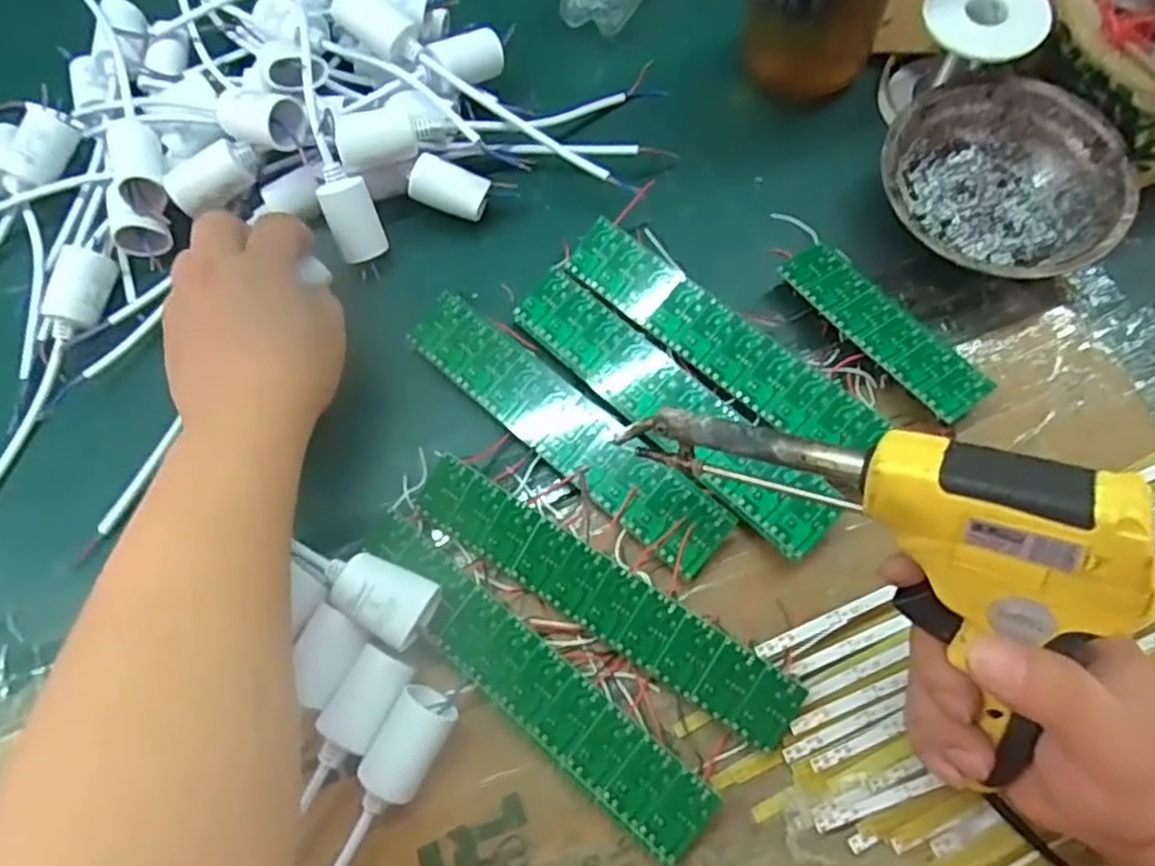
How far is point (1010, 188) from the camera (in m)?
0.397
